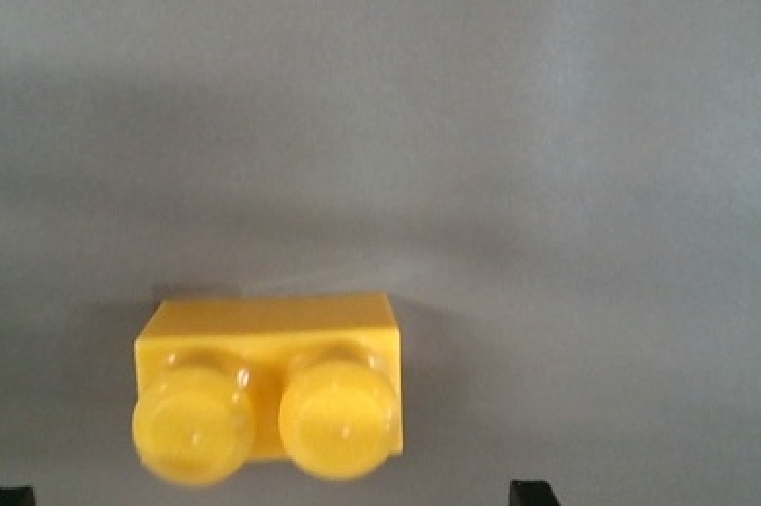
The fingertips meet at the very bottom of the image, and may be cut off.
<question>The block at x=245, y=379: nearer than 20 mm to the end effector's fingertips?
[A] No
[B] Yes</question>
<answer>[A] No</answer>
